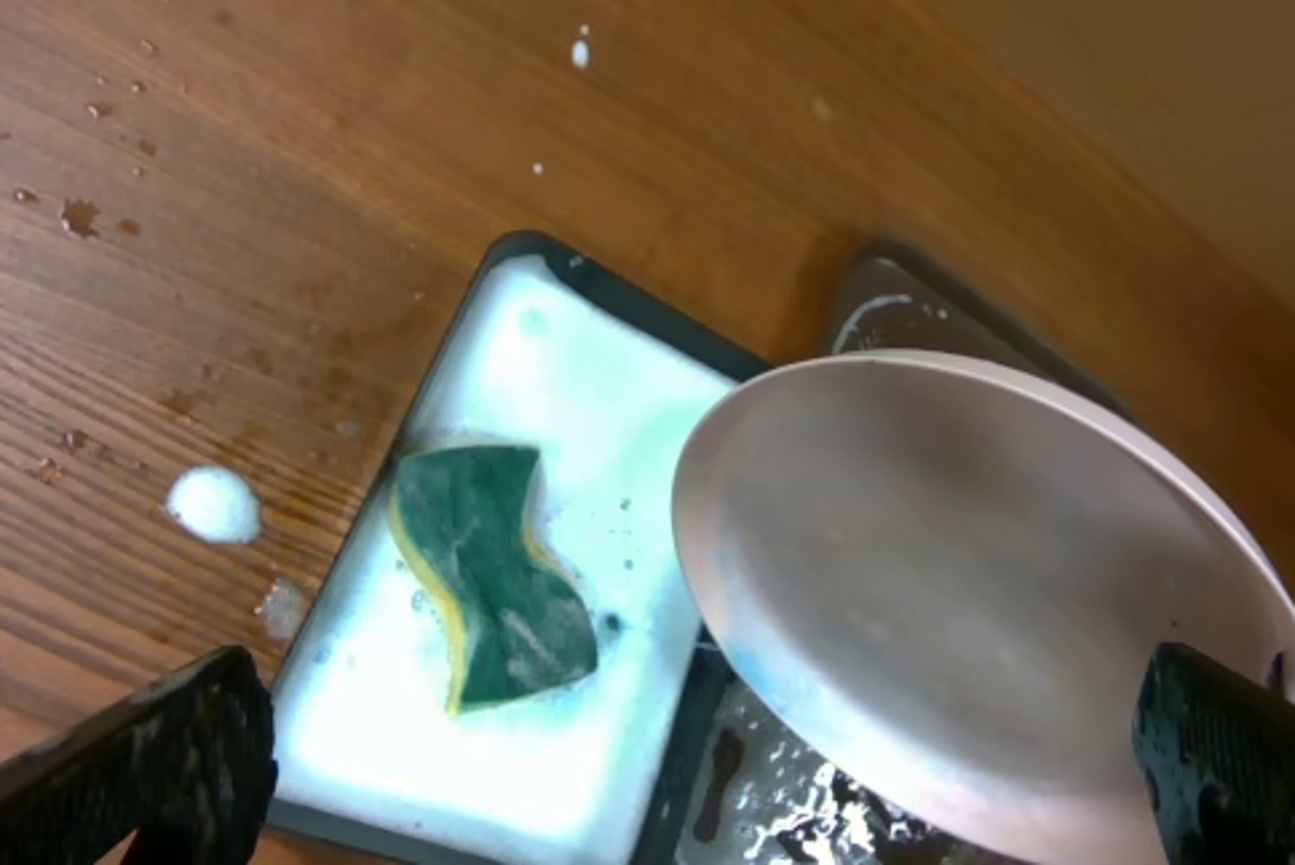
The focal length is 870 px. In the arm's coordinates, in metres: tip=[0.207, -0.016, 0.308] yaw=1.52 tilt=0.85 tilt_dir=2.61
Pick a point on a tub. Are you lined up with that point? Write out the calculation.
Tub: at (357, 678)
Going straight down, the gripper lands at: (347, 640)
Error right in the image: about 0.006 m
Error up in the image: about -0.016 m
Image right, in the arm's axes = (cos(yaw), sin(yaw)) = (cos(1.52), sin(1.52)) = (0.051, 0.999)
Image up, in the arm's axes = (-sin(yaw), cos(yaw)) = (-0.999, 0.051)
Move = error right * image right + error up * image up = 0.006 * (0.051, 0.999) + (-0.016) * (-0.999, 0.051) = (0.016, 0.005) m
Goal = tip + move = (0.207, -0.016) + (0.016, 0.005) = (0.223, -0.011) m
Distance to move = sqrt(0.016^2 + 0.005^2) = 0.017 m
Lined up (within 0.02 m)? 0.017 < 0.02, so yes
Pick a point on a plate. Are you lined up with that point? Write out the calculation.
Plate: at (999, 601)
Going straight down, the gripper lands at: (347, 640)
Error right in the image: about 0.145 m
Error up in the image: about 0.015 m
Image right, in the arm's axes = (cos(yaw), sin(yaw)) = (cos(1.52), sin(1.52)) = (0.051, 0.999)
Image up, in the arm's axes = (-sin(yaw), cos(yaw)) = (-0.999, 0.051)
Move = error right * image right + error up * image up = 0.145 * (0.051, 0.999) + 0.015 * (-0.999, 0.051) = (-0.008, 0.146) m
Goal = tip + move = (0.207, -0.016) + (-0.008, 0.146) = (0.199, 0.130) m
Distance to move = sqrt((-0.008)^2 + 0.146^2) = 0.146 m
Lined up (within 0.02 m)? 0.146 >= 0.02, so no
